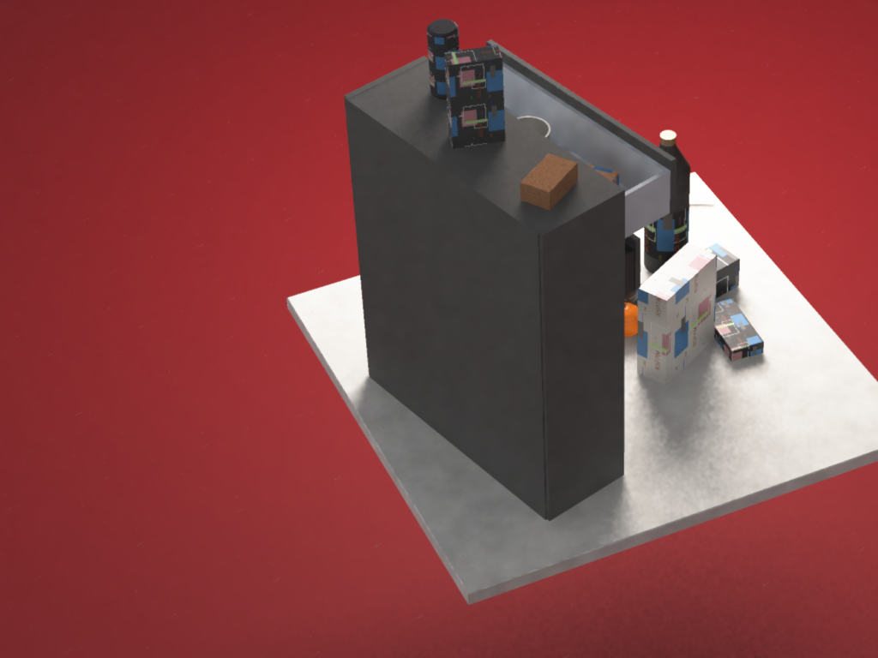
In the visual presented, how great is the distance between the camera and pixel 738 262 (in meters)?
4.738

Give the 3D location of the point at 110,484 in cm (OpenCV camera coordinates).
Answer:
(-73.5, 34.8, 548.3)

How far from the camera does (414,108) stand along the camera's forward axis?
417.7cm

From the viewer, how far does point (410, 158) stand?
4120 mm

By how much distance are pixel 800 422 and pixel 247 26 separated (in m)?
2.850

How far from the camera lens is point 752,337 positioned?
181.76 inches

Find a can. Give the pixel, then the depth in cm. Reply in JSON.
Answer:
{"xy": [437, 46], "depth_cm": 411.9}

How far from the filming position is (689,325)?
4549 millimetres

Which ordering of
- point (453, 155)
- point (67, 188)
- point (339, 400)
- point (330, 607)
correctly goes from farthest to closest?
point (67, 188) → point (339, 400) → point (330, 607) → point (453, 155)

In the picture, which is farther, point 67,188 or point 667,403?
point 67,188

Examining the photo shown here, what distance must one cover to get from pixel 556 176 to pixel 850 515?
1.653m

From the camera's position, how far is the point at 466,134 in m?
4.069

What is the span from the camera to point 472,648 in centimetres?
506.3

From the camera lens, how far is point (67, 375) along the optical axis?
5.770 metres

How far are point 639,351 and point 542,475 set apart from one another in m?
0.421

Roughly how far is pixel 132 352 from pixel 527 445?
1811 millimetres

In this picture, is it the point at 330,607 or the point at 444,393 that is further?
the point at 330,607

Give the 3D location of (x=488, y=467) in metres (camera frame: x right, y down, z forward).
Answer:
(0.089, 0.249, 4.403)
